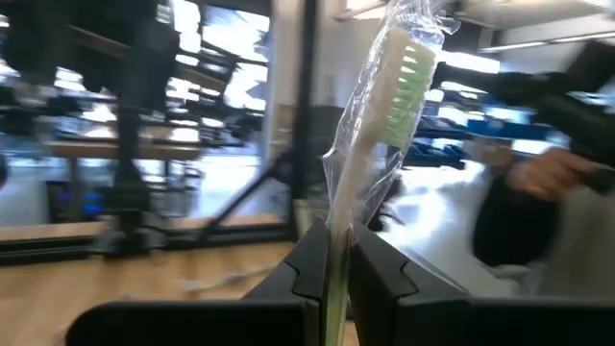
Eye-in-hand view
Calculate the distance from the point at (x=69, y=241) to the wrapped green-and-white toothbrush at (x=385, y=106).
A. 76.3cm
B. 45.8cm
A

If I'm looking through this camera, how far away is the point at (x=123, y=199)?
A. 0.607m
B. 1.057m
A

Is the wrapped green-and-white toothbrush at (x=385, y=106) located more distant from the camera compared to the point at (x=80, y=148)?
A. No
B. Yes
A

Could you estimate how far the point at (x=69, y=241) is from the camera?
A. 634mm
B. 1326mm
A

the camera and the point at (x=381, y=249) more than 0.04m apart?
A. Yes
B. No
A

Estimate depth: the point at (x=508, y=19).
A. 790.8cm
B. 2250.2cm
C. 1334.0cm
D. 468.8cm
D

